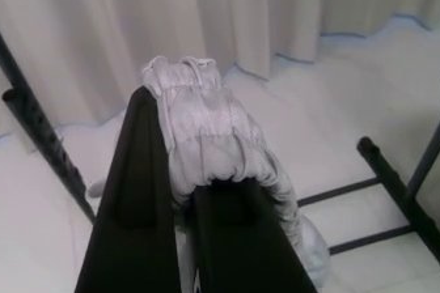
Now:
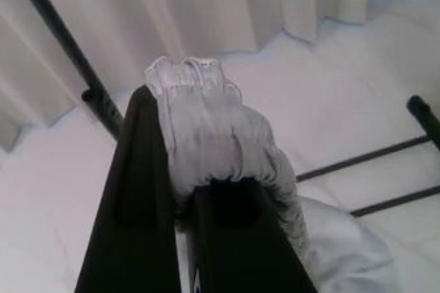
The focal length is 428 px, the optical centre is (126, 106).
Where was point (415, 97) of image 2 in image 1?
[365, 138]
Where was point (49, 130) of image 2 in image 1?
out of view
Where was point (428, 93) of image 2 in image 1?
[378, 135]
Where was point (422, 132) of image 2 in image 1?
[372, 174]
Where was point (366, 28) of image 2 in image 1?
[317, 68]
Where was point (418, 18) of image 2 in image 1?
[366, 63]
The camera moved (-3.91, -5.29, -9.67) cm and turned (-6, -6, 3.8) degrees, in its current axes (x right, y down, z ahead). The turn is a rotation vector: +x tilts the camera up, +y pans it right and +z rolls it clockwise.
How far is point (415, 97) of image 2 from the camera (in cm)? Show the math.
Same point in image 1: (365, 138)
Lens distortion: too large to triangulate
Depth ≈ 120.4 cm
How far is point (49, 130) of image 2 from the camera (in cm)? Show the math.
Same point in image 1: out of view, so can't triangulate
Depth ≈ 166.8 cm
